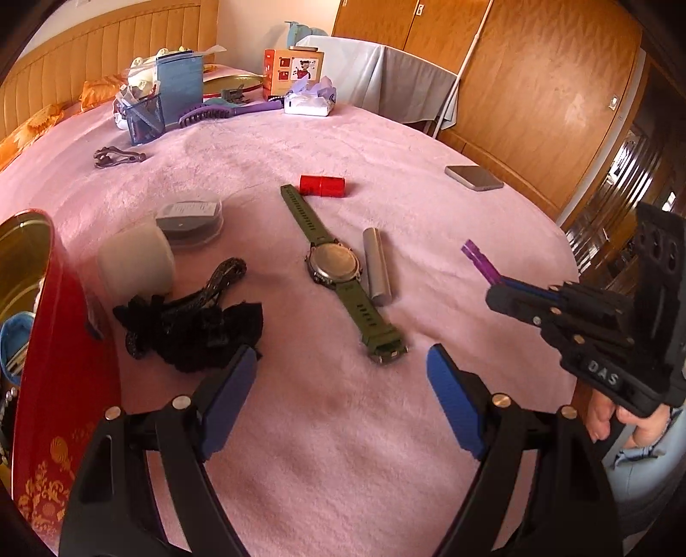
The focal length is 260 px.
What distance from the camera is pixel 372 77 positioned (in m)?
0.818

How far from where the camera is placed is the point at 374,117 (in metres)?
0.545

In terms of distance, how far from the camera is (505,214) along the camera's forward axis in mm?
351

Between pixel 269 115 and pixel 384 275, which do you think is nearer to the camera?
pixel 384 275

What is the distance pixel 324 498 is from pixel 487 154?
1753 mm

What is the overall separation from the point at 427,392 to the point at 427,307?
0.077m

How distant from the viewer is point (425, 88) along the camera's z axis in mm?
1046

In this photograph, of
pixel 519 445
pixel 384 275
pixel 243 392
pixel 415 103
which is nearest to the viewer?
pixel 519 445

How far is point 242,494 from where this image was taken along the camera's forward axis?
95 mm

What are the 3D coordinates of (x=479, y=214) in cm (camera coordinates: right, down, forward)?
(19.8, -9.4, 32.9)

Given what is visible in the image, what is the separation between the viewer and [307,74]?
526mm

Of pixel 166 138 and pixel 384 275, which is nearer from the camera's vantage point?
pixel 384 275

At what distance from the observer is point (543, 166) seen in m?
1.074

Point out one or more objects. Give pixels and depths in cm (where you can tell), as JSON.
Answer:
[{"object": "tube", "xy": [480, 262], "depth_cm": 15.7}, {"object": "white roll", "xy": [137, 262], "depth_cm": 13.9}, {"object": "clear round box", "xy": [191, 221]}, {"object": "pink blanket", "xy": [343, 450], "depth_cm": 12.4}]

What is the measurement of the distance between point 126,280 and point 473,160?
176.3 centimetres

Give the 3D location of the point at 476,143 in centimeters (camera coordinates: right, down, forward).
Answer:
(84.8, -86.0, 132.5)

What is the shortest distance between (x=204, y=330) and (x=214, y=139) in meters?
0.386

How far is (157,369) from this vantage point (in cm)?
13.3
